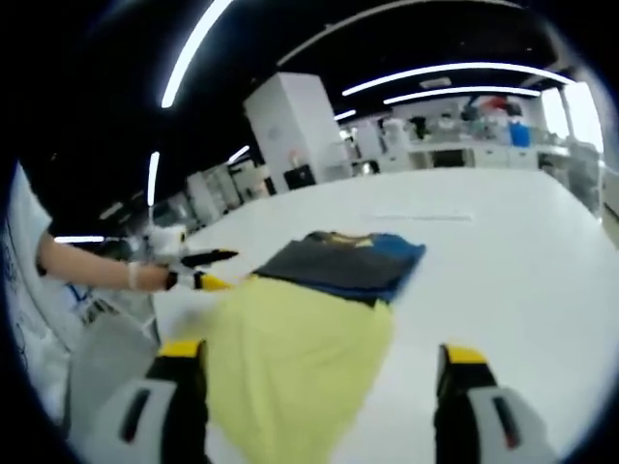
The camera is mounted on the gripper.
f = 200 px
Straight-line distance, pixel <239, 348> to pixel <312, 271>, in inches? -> roughly 7 in
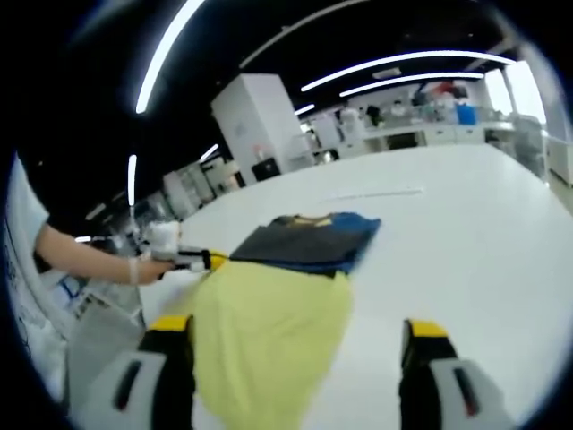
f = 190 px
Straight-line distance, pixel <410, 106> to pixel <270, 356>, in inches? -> roughly 254 in
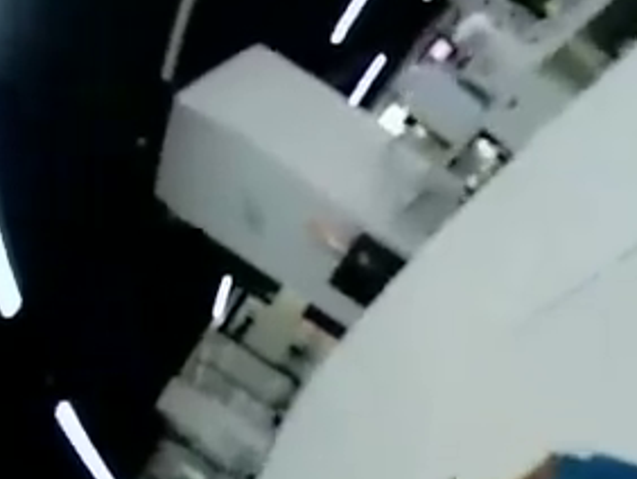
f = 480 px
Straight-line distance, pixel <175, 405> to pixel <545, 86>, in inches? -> roughly 206 in
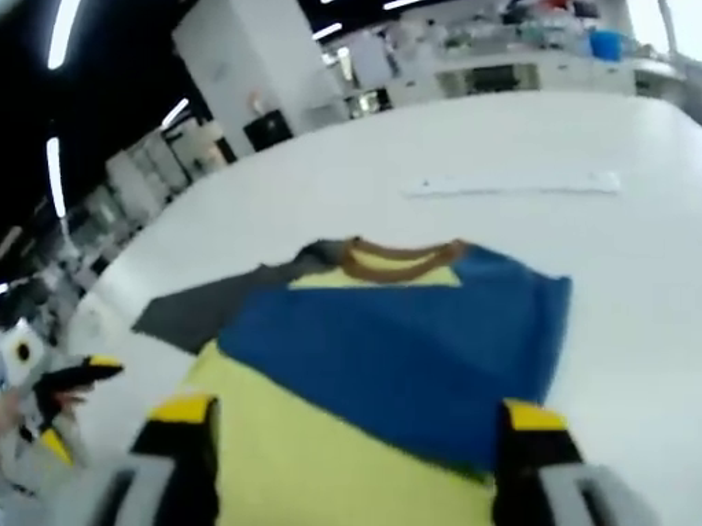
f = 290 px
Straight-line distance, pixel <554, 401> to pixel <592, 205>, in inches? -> roughly 9 in
